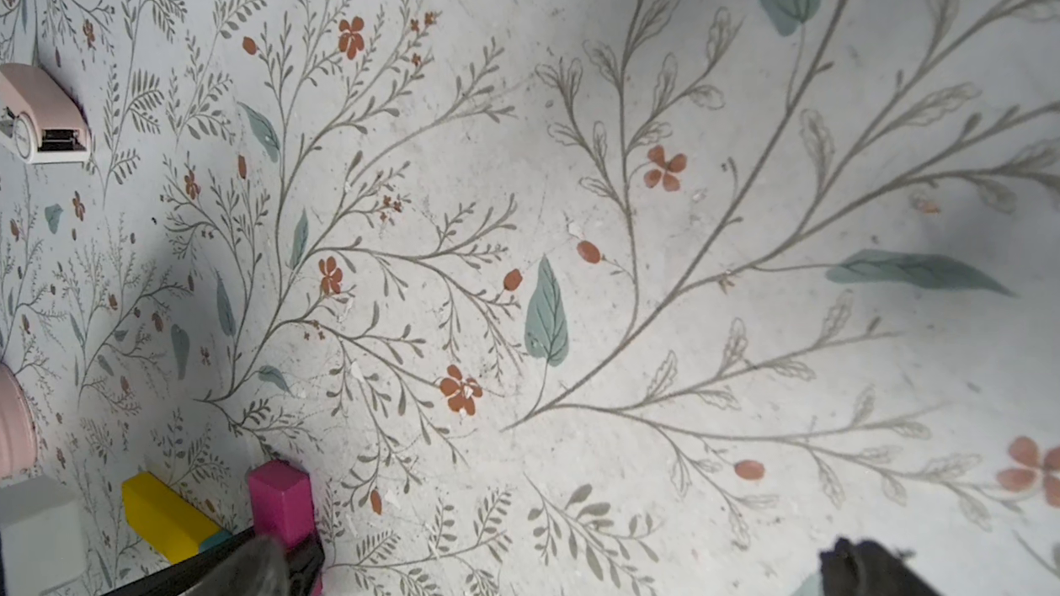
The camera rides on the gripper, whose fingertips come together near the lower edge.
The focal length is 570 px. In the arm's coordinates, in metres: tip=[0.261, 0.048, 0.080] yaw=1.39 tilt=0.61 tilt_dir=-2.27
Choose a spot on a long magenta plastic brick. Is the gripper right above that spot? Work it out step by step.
Long magenta plastic brick: at (282, 487)
Spot straight below the gripper: (713, 404)
Gap right in the picture: about -0.197 m
Gap up in the picture: about -0.083 m
Picture right, in the arm's axes = (cos(yaw), sin(yaw)) = (cos(1.39), sin(1.39)) = (0.180, 0.984)
Picture up, in the arm's axes = (-sin(yaw), cos(yaw)) = (-0.984, 0.180)
Move = gap right * picture right + gap up * picture up = -0.197 * (0.180, 0.984) + (-0.083) * (-0.984, 0.180) = (0.046, -0.209) m
Target = tip + move = (0.261, 0.048) + (0.046, -0.209) = (0.307, -0.161) m
Distance to move = sqrt(0.046^2 + (-0.209)^2) = 0.214 m
Lined up (within 0.02 m)? 0.214 >= 0.02, so no
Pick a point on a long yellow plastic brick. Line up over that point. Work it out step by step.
Long yellow plastic brick: at (164, 516)
Spot straight below the gripper: (713, 404)
Gap right in the picture: about -0.319 m
Gap up in the picture: about -0.140 m
Picture right, in the arm's axes = (cos(yaw), sin(yaw)) = (cos(1.39), sin(1.39)) = (0.180, 0.984)
Picture up, in the arm's axes = (-sin(yaw), cos(yaw)) = (-0.984, 0.180)
Move = gap right * picture right + gap up * picture up = -0.319 * (0.180, 0.984) + (-0.140) * (-0.984, 0.180) = (0.080, -0.339) m
Target = tip + move = (0.261, 0.048) + (0.080, -0.339) = (0.341, -0.291) m
Distance to move = sqrt(0.080^2 + (-0.339)^2) = 0.348 m
Already lined up (within 0.02 m)? 0.348 >= 0.02, so no
